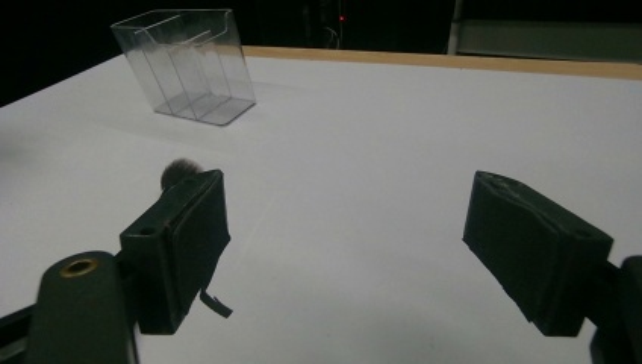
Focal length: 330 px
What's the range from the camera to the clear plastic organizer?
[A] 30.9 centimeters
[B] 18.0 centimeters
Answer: [A]
